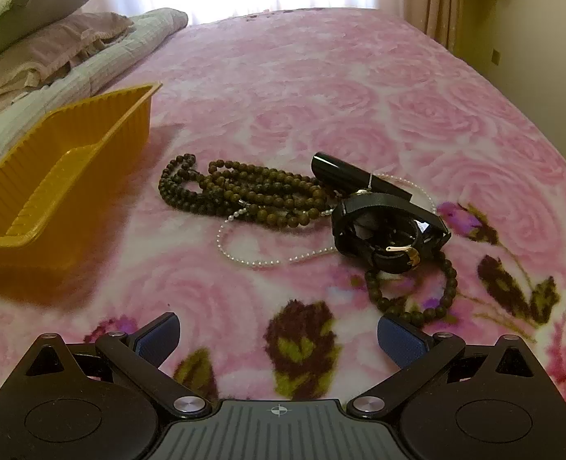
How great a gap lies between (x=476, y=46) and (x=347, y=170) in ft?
6.828

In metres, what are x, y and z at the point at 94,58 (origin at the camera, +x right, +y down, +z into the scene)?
(-0.450, -0.420, 0.550)

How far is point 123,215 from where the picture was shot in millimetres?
247

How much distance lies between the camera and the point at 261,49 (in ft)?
2.045

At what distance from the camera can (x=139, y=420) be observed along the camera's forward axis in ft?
0.152

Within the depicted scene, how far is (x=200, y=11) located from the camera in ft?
4.784

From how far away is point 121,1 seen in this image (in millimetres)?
1317

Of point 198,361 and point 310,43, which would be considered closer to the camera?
point 198,361

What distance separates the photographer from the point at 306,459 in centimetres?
4.1

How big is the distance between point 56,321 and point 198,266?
0.122m

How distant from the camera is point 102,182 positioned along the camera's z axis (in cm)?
24.2

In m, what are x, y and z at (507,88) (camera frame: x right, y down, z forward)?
(1.283, -0.825, 1.262)

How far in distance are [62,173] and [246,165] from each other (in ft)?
0.821

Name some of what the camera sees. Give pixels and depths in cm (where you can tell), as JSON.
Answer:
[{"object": "pearl strand", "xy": [263, 263]}, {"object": "bed", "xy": [320, 82], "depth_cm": 41.4}, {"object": "dark bracelet", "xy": [410, 291]}, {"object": "brown beads", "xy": [238, 195], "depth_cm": 22.7}, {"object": "black tube", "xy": [345, 170], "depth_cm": 20.4}, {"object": "black watch", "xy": [390, 232], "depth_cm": 17.4}]

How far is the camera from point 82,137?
0.328 m

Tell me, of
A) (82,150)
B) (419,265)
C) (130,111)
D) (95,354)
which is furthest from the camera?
(82,150)

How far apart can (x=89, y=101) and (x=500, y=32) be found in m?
2.004
